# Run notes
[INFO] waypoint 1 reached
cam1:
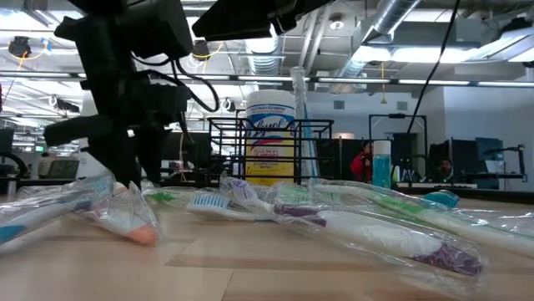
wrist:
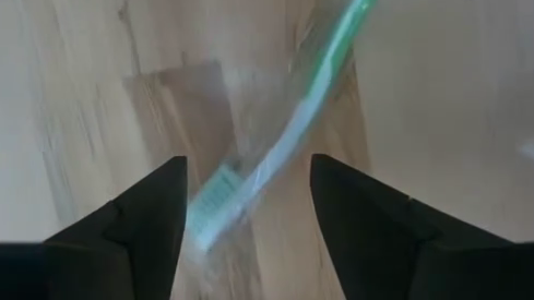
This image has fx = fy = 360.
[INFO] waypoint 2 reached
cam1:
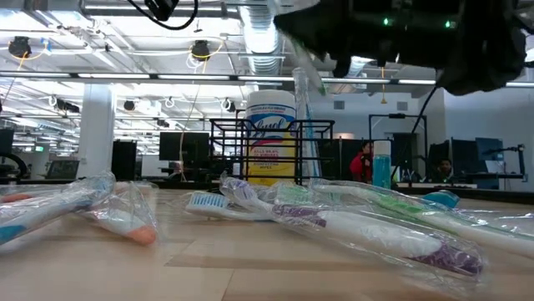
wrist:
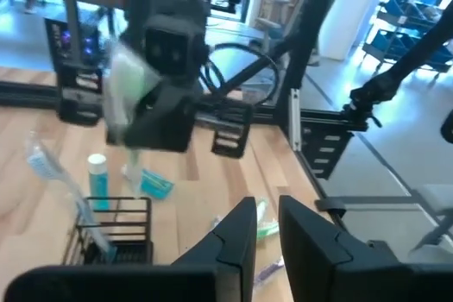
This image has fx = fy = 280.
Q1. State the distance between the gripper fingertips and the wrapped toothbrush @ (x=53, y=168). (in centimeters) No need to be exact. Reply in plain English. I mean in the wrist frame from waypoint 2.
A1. The gap is 21 centimetres.

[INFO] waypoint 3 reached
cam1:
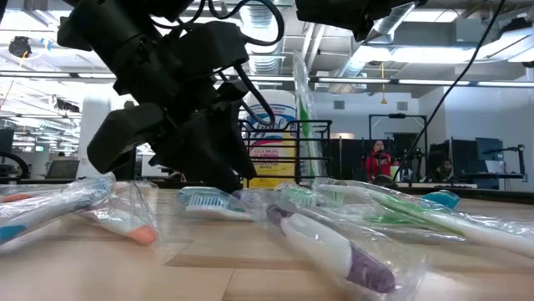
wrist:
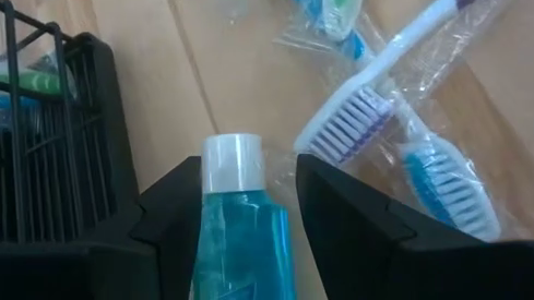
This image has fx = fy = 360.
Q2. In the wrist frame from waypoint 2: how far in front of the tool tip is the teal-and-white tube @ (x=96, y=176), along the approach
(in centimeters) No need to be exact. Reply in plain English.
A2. About 25 centimetres, forward only.

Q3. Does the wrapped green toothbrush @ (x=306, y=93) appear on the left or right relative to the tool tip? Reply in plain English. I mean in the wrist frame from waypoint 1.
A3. Right, that's it.

